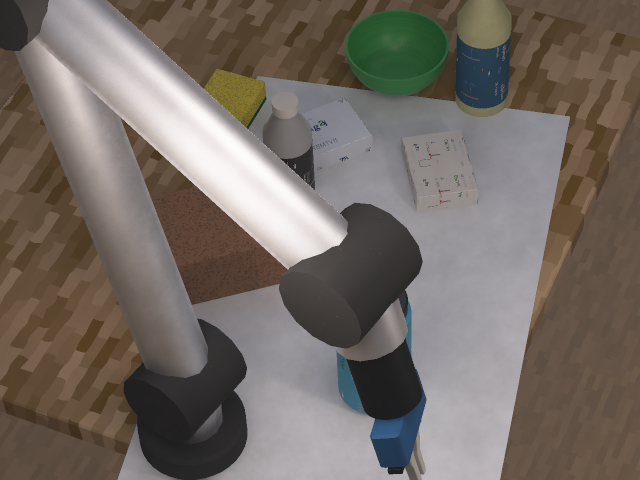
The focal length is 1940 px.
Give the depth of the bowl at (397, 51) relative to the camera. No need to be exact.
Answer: Roughly 2.4 m.
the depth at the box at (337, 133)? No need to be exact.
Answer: Close to 2.3 m.
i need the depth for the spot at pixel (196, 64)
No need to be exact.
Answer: 2.4 m, roughly.
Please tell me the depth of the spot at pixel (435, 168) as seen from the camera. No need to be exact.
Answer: The depth is 2.3 m.
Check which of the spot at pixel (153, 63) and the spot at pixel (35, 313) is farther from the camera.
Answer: The spot at pixel (35, 313), it's more distant.
